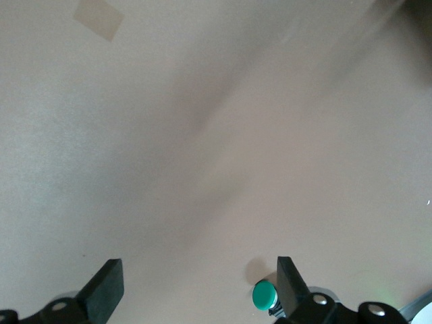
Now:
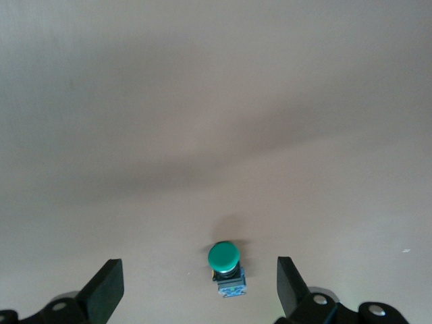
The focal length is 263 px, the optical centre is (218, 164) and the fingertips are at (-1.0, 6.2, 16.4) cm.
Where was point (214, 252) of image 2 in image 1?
[256, 293]
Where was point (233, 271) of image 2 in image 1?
[275, 307]
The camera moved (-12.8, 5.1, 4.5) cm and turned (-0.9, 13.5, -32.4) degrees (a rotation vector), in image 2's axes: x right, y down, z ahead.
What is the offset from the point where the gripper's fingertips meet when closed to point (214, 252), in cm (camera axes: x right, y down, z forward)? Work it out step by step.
Same point in image 1: (256, 293)
Lens distortion: small
With the camera's turn undone = (256, 293) rotated by (0.9, -13.5, 32.4) degrees = (122, 274)
Shift in x = 122 - 214 = -92 px
Pixels from centre = 122 - 218 = -96 px
Depth = (focal length * move right - pixels from centre * move ahead) / shift = (263 * (-12.8) - (-96) * 4.5) / (-92) = (-3366.4 - (-432)) / (-92) = -2934.4 / (-92) = 31.9 cm
Right of the camera = (x - centre x) * depth / focal length = (214 - 218) * 31.9 / 263 = -0.5 cm
Down from the camera = (y - centre y) * depth / focal length = (252 - 164) * 31.9 / 263 = 10.7 cm
From the fingertips = (right, down, depth) - fingertips = (-0.5, 10.7, 31.9) - (-1.0, 6.2, 16.4) = (0.5, 4.5, 15.5) cm
Is that point where the fingertips would close? no
